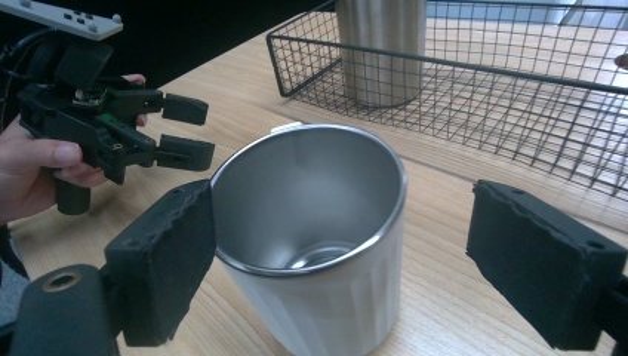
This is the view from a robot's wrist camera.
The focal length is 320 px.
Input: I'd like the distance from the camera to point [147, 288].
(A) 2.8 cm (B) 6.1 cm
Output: (B)
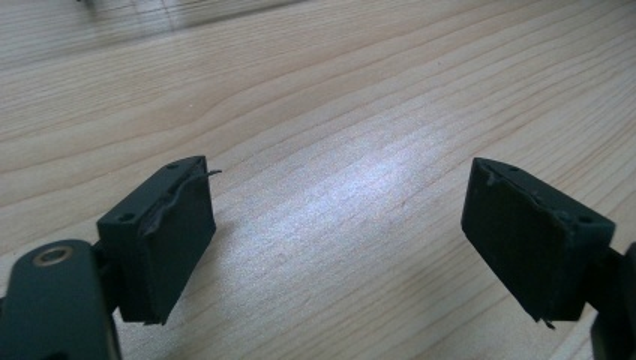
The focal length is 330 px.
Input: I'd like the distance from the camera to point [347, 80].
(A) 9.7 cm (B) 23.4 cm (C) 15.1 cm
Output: (C)
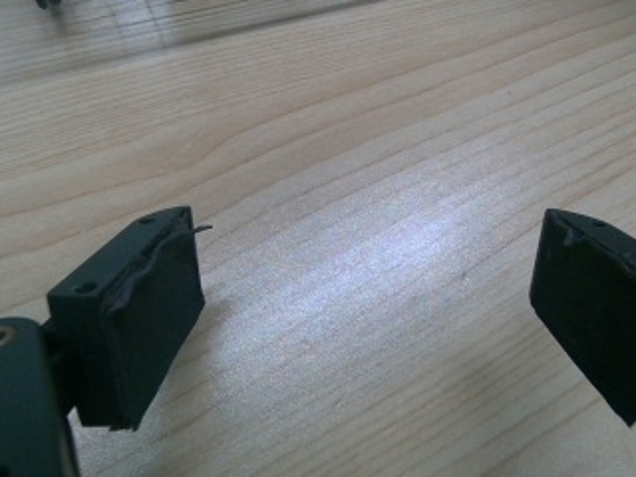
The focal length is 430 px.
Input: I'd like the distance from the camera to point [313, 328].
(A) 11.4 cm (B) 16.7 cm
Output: (A)
